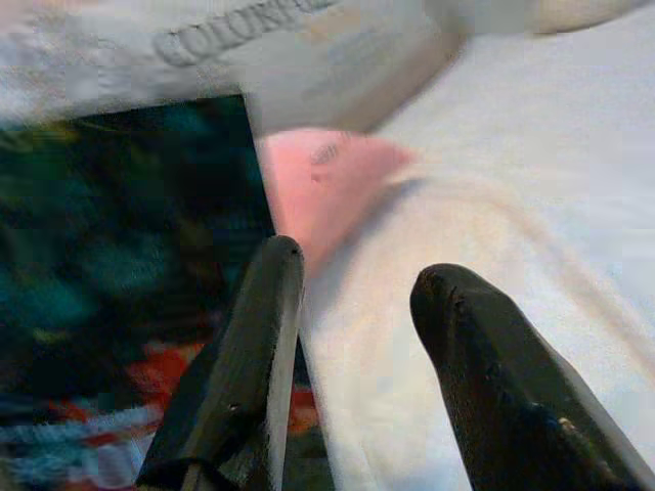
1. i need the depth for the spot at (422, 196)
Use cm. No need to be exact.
About 55 cm
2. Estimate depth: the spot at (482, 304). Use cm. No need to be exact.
About 8 cm
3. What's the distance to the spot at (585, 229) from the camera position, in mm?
About 386 mm
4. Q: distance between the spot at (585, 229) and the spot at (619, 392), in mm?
About 178 mm
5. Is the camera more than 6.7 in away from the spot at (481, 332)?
No
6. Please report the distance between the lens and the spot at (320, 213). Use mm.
About 434 mm
